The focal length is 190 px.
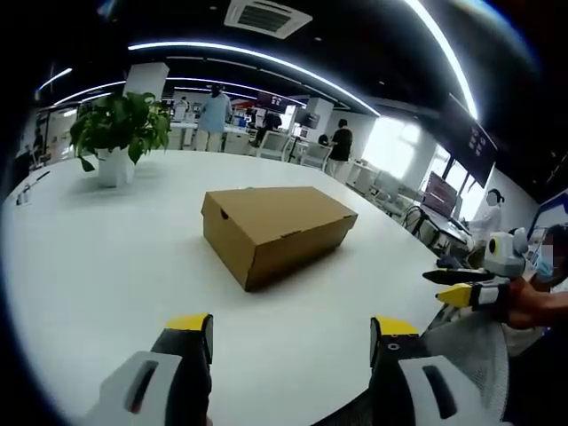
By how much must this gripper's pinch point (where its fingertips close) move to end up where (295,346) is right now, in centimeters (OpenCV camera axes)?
(0.6, 9.6, 8.2)

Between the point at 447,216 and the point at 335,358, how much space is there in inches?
50.87

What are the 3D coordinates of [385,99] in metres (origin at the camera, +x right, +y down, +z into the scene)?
(2.246, -3.184, 3.270)

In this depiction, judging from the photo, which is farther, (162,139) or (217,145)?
(217,145)

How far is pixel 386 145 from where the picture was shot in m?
4.107

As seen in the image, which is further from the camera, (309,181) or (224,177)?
(309,181)

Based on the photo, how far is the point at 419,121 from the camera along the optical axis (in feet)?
10.526

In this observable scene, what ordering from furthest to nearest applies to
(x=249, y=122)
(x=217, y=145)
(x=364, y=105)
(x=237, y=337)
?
(x=249, y=122)
(x=364, y=105)
(x=217, y=145)
(x=237, y=337)

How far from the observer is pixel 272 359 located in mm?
182

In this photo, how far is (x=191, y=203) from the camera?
0.417 meters

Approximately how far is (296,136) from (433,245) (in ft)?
9.913

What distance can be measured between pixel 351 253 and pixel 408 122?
4.992m

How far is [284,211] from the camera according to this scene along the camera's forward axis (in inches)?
12.45

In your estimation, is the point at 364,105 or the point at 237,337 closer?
the point at 237,337

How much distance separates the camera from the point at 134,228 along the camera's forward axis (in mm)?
274

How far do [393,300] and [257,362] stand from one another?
298 millimetres

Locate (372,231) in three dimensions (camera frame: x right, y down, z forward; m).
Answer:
(0.281, -0.001, 0.620)

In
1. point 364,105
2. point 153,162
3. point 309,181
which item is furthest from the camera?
point 364,105

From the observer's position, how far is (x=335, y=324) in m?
0.254

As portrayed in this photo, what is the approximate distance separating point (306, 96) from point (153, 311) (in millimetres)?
6624

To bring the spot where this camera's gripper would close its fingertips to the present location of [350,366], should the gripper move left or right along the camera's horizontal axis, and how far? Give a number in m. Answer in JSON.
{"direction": "right", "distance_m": 0.079}

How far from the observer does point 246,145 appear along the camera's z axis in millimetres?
2806

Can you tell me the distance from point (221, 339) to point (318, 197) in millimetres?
357

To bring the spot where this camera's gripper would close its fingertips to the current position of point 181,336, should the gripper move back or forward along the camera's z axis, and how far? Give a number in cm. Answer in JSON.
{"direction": "back", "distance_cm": 5.8}

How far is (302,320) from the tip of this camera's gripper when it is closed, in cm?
14.4

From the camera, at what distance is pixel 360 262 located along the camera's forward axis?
424 mm

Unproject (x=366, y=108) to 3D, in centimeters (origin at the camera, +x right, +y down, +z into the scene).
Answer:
(205.9, -340.6, 406.7)
